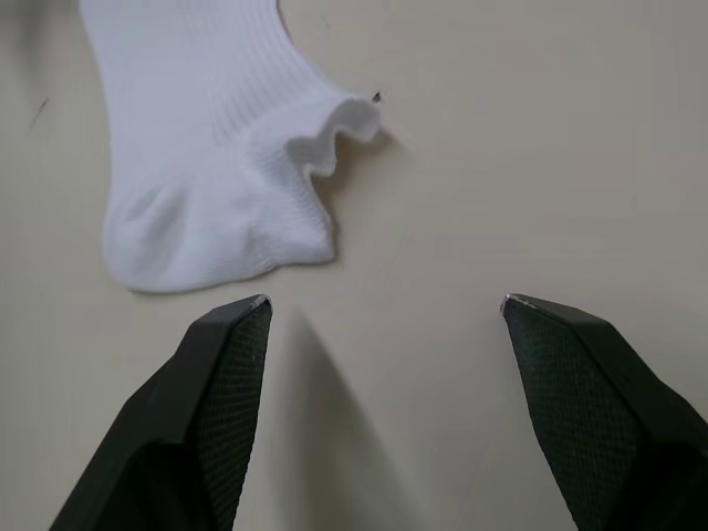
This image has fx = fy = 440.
| the surface at (x=333, y=346) observed depth (inches) | 4.3 |
| depth to the surface at (x=304, y=417) (inches) | 4.0 |
| the surface at (x=99, y=102) vs the surface at (x=319, y=472) depth delta (inches) | 3.0 |
| closest to lens, the surface at (x=264, y=298) or the surface at (x=597, y=399) | surface at (x=597, y=399) |
| the surface at (x=303, y=496) range from camera (inches) | 3.8 |
| distance between the surface at (x=303, y=496) and the surface at (x=264, y=298) (inches) | 1.8 |
